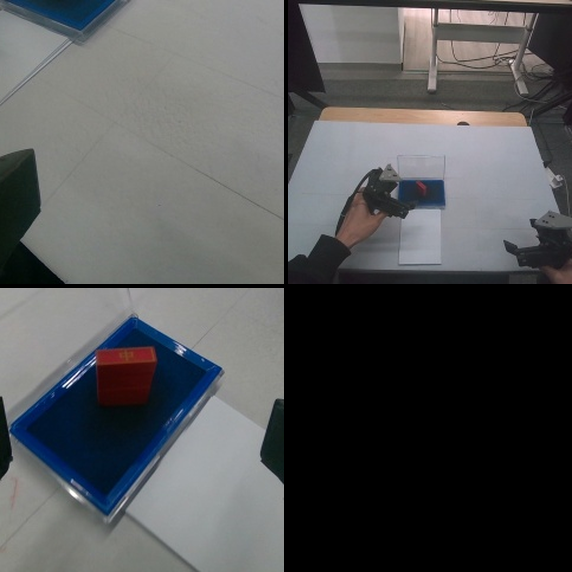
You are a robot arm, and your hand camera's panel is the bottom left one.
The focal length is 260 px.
- Tell me the width of the small red block at 125,376 in the real world. Round it. Answer in a sentence.
- It's about 3 centimetres across.
